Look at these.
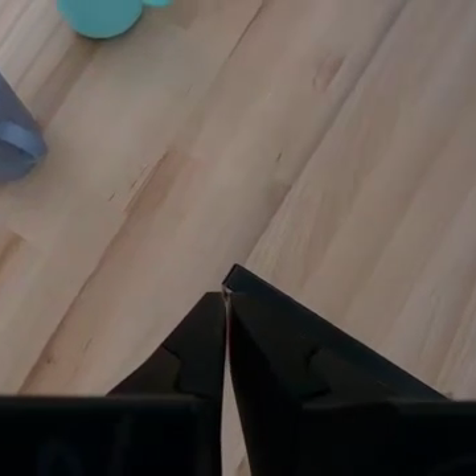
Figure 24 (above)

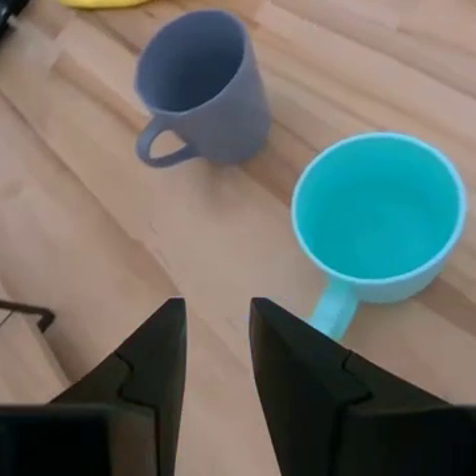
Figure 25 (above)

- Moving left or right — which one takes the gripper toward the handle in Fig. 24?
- Left.
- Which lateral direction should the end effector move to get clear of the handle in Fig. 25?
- Right.
